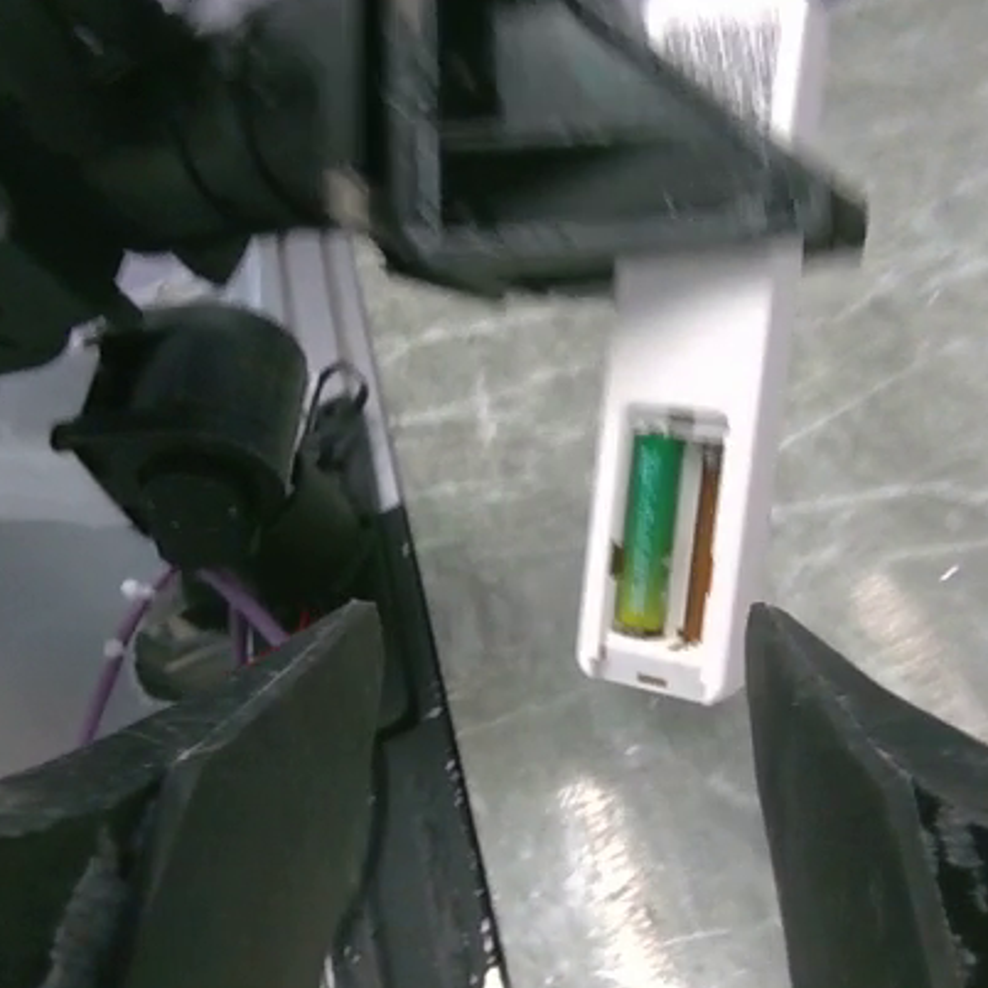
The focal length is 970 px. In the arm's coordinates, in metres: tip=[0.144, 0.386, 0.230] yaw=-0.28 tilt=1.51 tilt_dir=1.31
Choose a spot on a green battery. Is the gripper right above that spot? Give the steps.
Green battery: at (654, 453)
Going straight down, the gripper lands at: (794, 937)
Gap right in the image ≈ 0.009 m, after correcting for the viewing angle (in raw pixels, the point is left of the landing spot)
Gap up in the image ≈ 0.057 m
Image right, in the arm's axes = (cos(yaw), sin(yaw)) = (cos(-0.28), sin(-0.28)) = (0.961, -0.276)
Image up, in the arm's axes = (-sin(yaw), cos(yaw)) = (0.276, 0.961)
Move = gap right * image right + gap up * image up = 0.009 * (0.961, -0.276) + 0.057 * (0.276, 0.961) = (0.024, 0.052) m
Target = tip + move = (0.144, 0.386) + (0.024, 0.052) = (0.168, 0.438) m
Distance to move = sqrt(0.024^2 + 0.052^2) = 0.057 m
Lined up (within 0.02 m)? 0.057 >= 0.02, so no
